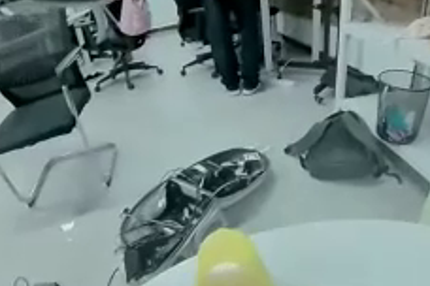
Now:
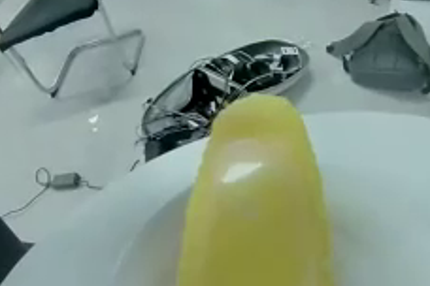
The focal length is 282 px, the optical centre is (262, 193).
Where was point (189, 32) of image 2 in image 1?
[158, 144]
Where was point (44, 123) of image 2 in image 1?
[21, 231]
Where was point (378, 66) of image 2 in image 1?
[331, 160]
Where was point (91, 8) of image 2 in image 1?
[69, 125]
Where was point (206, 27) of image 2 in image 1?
[173, 137]
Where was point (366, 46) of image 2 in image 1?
[319, 143]
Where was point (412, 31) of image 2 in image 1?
[356, 125]
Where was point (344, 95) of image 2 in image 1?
[304, 189]
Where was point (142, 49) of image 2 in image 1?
[116, 162]
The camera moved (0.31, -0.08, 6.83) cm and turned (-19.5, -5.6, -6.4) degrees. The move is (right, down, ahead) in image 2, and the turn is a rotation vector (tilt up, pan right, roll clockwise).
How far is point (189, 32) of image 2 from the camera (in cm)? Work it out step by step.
Same point in image 1: (158, 144)
Lens distortion: too large to triangulate
Estimated depth ≈ 138.1 cm
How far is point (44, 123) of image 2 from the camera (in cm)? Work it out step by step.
Same point in image 1: (21, 231)
Lens distortion: too large to triangulate
Estimated depth ≈ 112.3 cm
